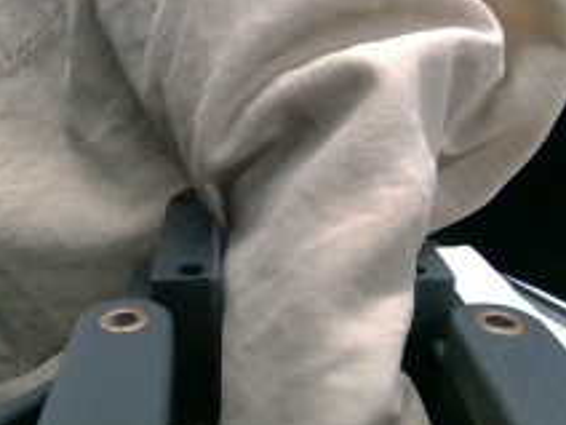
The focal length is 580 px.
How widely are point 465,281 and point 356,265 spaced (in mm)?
614

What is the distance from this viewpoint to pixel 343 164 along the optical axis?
0.264 ft

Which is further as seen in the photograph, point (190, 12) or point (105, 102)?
point (105, 102)

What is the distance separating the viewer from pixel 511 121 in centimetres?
10.3

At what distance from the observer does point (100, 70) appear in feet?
0.41

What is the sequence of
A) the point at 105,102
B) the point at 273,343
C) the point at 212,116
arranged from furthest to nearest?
the point at 105,102 → the point at 212,116 → the point at 273,343

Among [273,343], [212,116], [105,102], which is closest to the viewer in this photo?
[273,343]

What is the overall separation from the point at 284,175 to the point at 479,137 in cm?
3.6

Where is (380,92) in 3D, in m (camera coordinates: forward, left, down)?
(0.083, -0.013, -0.016)

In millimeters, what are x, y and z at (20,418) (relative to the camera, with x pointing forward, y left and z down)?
(68, 33, 25)

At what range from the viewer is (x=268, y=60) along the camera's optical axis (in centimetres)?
9.2

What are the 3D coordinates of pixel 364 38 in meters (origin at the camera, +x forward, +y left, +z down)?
(0.091, -0.012, -0.026)

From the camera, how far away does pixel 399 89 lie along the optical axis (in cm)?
8.2

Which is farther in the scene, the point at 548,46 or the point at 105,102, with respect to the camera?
the point at 105,102

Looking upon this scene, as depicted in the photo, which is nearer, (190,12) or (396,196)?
(396,196)

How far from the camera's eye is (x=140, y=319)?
74 mm

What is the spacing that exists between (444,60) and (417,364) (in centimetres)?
4.4

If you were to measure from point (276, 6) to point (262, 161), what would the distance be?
0.078 ft

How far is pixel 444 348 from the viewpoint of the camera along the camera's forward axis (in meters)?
0.08

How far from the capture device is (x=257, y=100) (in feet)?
0.30

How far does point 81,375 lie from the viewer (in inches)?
2.46

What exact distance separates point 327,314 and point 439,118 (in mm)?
35
